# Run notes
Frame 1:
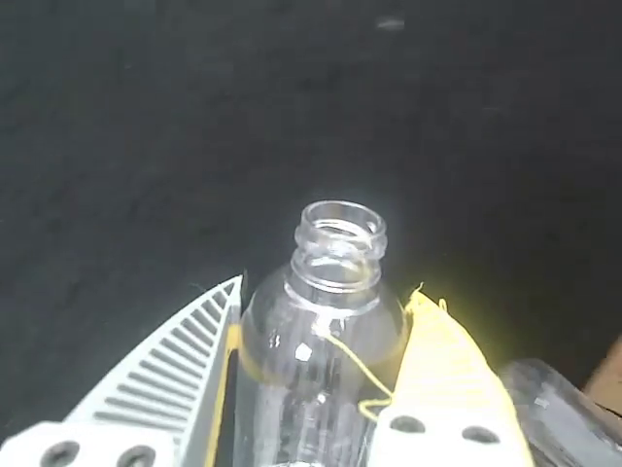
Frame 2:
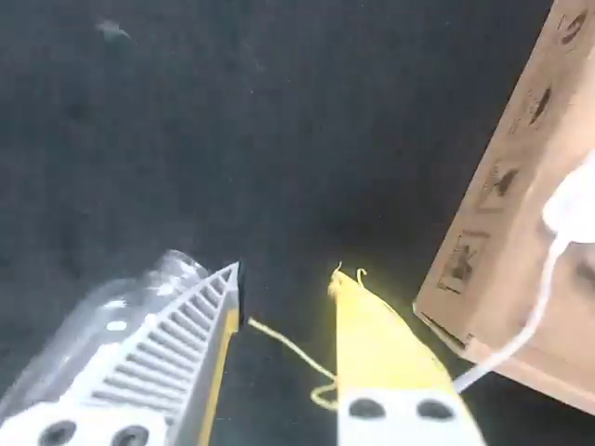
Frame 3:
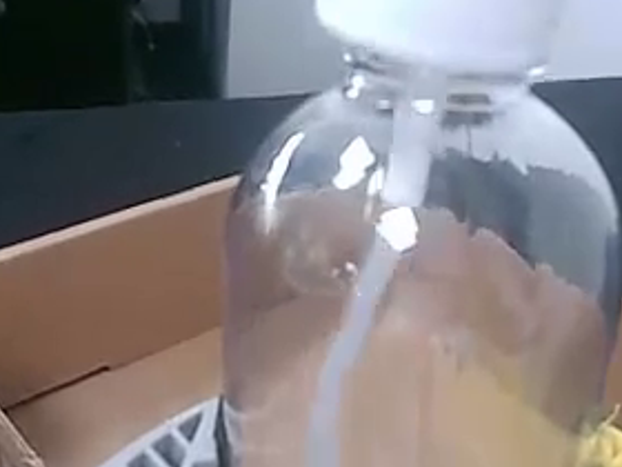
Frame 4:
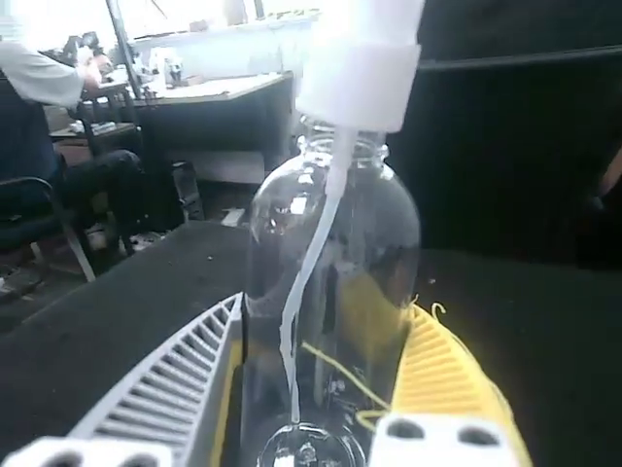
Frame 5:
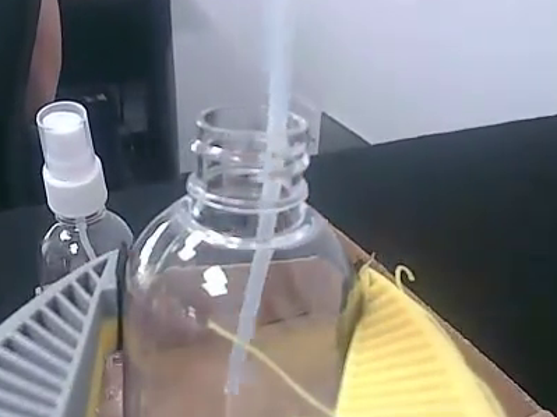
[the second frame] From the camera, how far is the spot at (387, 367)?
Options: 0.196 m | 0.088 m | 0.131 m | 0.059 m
0.088 m
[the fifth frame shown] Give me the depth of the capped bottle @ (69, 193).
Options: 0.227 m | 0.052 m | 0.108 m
0.227 m
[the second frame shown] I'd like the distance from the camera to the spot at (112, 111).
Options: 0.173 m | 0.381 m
0.173 m
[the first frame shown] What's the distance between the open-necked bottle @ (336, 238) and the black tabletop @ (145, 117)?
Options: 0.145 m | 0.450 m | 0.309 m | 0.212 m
0.145 m
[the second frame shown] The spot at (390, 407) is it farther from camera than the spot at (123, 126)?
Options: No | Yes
No
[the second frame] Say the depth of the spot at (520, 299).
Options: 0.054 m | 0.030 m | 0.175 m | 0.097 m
0.175 m
